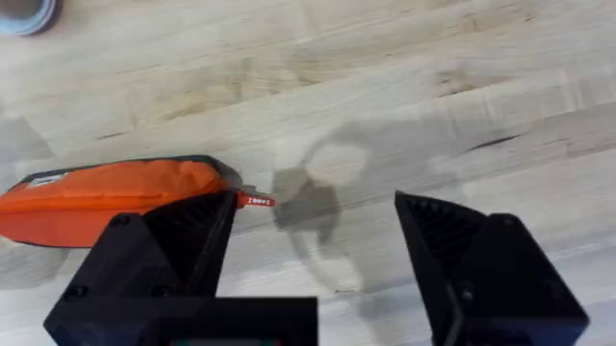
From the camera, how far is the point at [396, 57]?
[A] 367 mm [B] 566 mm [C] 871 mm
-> A
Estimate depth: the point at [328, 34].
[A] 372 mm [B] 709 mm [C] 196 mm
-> A
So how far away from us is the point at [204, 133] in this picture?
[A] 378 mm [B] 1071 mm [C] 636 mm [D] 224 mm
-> A
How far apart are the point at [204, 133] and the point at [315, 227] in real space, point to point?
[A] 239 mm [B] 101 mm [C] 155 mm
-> C
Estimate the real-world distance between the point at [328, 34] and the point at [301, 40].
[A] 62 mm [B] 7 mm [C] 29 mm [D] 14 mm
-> C
